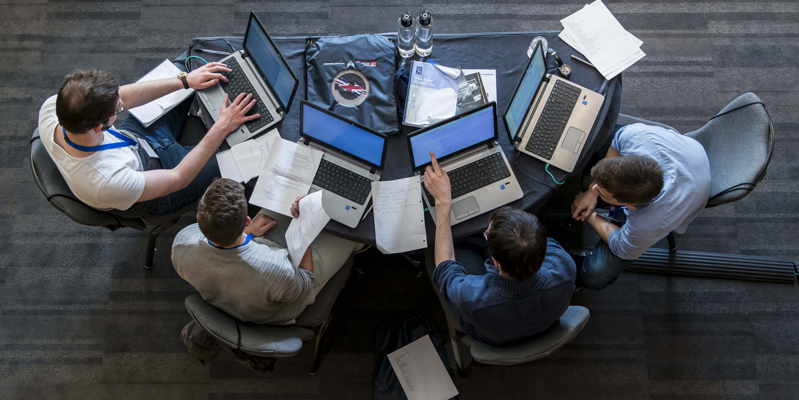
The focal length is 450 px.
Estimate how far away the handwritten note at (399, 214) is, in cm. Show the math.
Edges: (394, 180), (402, 252)
True size ≈ 32.3 cm
Size in the image = √((402 − 394)² + (252 − 180)²) = 72 px
Distance = focal length × true size / size in the image = 450 × 32.3 / 72 = 201.9 cm
